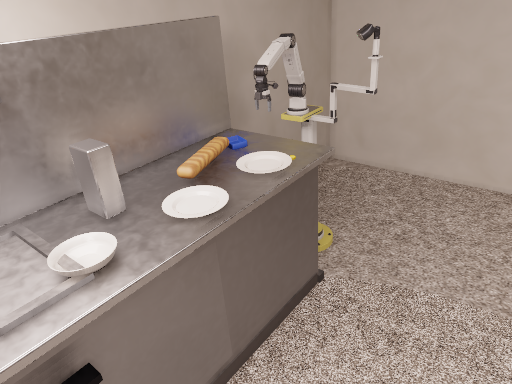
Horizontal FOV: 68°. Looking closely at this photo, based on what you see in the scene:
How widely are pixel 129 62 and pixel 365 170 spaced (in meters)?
2.746

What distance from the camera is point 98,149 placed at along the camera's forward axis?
56.48 inches

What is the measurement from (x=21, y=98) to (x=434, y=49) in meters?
3.076

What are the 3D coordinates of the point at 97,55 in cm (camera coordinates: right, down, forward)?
(-71.3, -61.4, 169.9)

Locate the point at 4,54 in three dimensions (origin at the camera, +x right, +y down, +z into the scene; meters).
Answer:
(-0.948, -0.518, 1.423)

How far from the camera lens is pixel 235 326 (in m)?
1.828

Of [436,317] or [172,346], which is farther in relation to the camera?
[436,317]

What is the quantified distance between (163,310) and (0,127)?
95.1 cm

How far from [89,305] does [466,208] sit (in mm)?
3007

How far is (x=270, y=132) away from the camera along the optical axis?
3.291m

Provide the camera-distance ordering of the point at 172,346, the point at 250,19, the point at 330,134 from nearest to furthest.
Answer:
the point at 172,346 < the point at 250,19 < the point at 330,134

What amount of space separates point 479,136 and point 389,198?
2.990ft

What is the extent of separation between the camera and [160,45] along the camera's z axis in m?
1.941

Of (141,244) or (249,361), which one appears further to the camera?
(249,361)

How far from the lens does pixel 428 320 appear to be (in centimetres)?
211.7

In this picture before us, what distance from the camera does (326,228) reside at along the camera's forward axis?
9.613ft

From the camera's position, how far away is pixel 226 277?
65.97 inches

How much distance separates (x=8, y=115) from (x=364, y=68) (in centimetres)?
307.1

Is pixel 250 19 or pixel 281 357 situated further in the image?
pixel 250 19

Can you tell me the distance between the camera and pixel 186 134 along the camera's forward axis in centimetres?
221.8

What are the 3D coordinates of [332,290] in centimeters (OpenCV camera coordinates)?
(48.3, 62.2, 238.6)

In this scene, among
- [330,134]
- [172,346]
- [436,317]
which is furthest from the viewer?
[330,134]

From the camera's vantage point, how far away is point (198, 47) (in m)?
2.136
